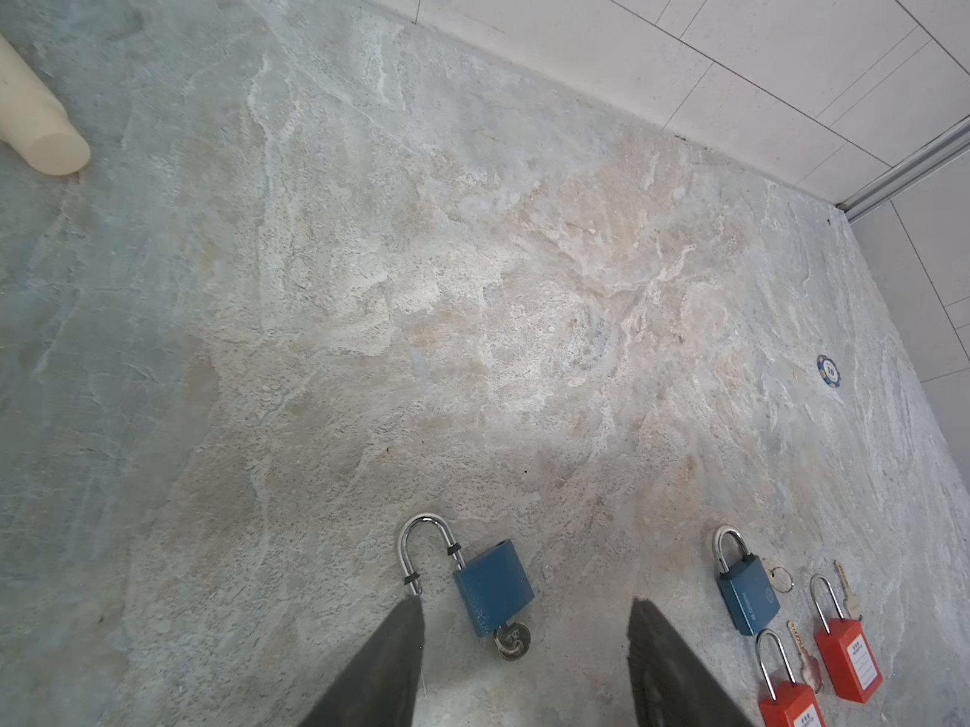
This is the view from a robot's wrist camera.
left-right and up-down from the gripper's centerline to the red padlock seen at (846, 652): 0.264 metres to the right / 0.240 metres down.
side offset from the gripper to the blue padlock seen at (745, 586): 0.171 metres to the right.
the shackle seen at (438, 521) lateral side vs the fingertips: Left.
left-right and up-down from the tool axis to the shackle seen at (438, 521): 0.047 metres to the left / 0.080 metres down.
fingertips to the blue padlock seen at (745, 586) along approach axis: 0.149 metres.
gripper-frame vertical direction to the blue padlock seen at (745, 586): Down.
